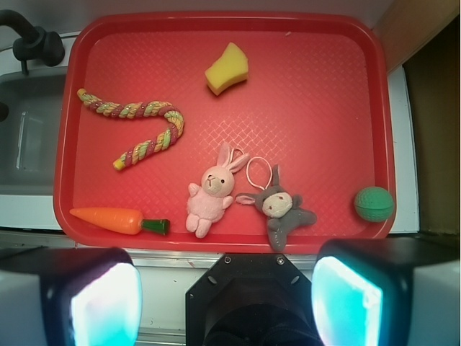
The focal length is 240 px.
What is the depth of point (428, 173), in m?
0.265
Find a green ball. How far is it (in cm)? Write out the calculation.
Pixel: (374, 203)
Endpoints: (354, 204), (394, 204)
Size in pixels = 394 − 354 = 40 px
Actual size ≈ 4.1 cm
Distance from the camera = focal length × actual size ÷ size in pixels = 240 × 4.1 ÷ 40 = 24.6 cm
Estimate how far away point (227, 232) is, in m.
0.278
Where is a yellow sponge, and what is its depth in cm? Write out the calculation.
Pixel: (227, 68)
Endpoints: (212, 91), (244, 53)
Size in pixels = √((244 − 212)² + (91 − 53)²) = 50 px
Actual size ≈ 5.9 cm
Distance from the camera = focal length × actual size ÷ size in pixels = 240 × 5.9 ÷ 50 = 28.3 cm
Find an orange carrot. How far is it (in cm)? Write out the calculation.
Pixel: (119, 220)
Endpoints: (118, 232), (120, 208)
Size in pixels = √((120 − 118)² + (232 − 208)²) = 24 px
Actual size ≈ 2.7 cm
Distance from the camera = focal length × actual size ÷ size in pixels = 240 × 2.7 ÷ 24 = 27.0 cm
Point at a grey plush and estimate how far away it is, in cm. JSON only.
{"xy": [278, 206], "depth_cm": 24.6}
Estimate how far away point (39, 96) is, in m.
0.329
